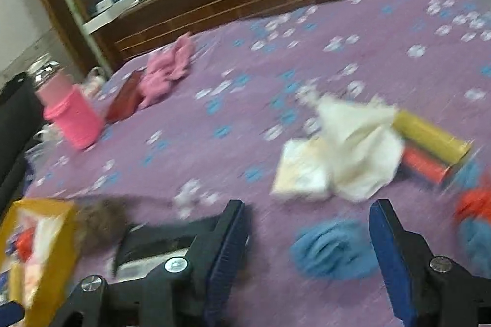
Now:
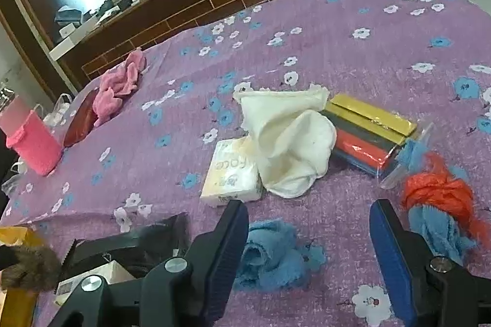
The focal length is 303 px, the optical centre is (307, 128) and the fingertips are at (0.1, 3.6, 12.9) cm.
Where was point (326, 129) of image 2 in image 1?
[396, 143]
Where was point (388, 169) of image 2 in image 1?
[445, 184]
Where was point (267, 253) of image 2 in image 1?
[350, 247]
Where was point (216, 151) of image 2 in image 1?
[286, 150]
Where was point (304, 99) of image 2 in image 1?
[380, 115]
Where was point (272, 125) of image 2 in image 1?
[353, 135]
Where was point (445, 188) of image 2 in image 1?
out of view
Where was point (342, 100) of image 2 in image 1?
[405, 117]
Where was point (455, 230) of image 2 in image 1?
out of view
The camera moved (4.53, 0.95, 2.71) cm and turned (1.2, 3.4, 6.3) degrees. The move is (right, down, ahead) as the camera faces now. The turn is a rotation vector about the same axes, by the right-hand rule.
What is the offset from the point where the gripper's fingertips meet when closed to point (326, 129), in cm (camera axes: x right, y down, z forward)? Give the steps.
In image 1: (396, 143)
Lens distortion: too large to triangulate
Depth ≈ 21.0 cm
Right of the camera = (x − centre x) × depth ÷ focal length = (326 − 307) × 21.0 ÷ 303 = 1.3 cm
Down from the camera = (y − centre y) × depth ÷ focal length = (129 − 128) × 21.0 ÷ 303 = 0.1 cm
Offset = (right, down, depth) − fingertips = (1.3, 0.1, 21.0) − (0.1, 3.6, 12.9) = (1.2, -3.5, 8.1) cm
Between the fingers? no
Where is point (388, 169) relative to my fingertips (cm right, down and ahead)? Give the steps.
In image 1: (445, 184)
Lens distortion: too large to triangulate
Depth ≈ 19.6 cm
Right of the camera ≈ 5.4 cm
Down from the camera ≈ 2.7 cm
Offset = (right, down, depth) − fingertips = (5.4, 2.7, 19.6) − (0.1, 3.6, 12.9) = (5.3, -0.9, 6.7) cm
Between the fingers? no
